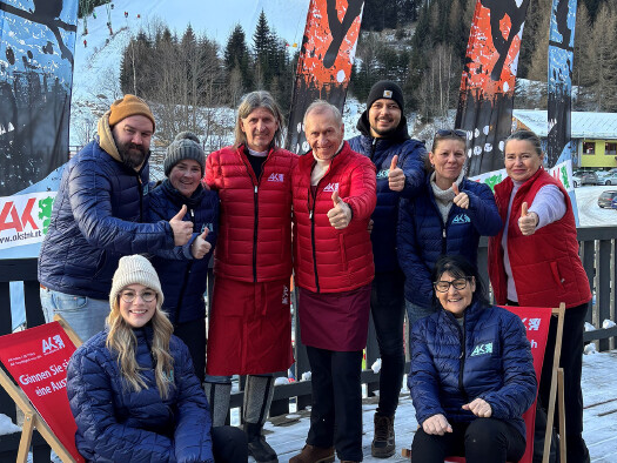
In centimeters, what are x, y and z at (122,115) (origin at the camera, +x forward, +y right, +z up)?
(312, -82, 51)

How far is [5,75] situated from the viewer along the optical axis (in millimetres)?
6422

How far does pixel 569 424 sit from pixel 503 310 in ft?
2.99

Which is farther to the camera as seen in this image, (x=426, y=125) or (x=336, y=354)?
(x=426, y=125)

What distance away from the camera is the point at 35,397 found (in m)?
2.95

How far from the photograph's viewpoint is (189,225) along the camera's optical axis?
9.95 ft

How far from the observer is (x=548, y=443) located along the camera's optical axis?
327cm

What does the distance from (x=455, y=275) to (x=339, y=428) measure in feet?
3.34

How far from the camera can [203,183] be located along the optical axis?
3481mm

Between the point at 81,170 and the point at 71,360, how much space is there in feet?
2.69

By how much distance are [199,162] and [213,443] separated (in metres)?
1.32

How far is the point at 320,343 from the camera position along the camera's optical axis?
3.58 metres

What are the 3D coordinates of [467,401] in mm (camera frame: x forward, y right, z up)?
(3127, 696, -745)

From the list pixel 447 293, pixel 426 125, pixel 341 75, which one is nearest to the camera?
pixel 447 293

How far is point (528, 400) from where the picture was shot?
306cm

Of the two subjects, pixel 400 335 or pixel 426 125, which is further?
pixel 426 125

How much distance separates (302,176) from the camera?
352cm

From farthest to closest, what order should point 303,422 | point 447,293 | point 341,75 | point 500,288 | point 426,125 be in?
point 426,125 → point 341,75 → point 303,422 → point 500,288 → point 447,293

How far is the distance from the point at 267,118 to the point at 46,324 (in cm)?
141

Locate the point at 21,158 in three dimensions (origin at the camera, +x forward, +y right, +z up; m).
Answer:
(6.69, -2.72, 0.70)

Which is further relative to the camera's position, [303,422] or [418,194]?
[303,422]

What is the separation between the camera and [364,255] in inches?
139

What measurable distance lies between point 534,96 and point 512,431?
253 ft
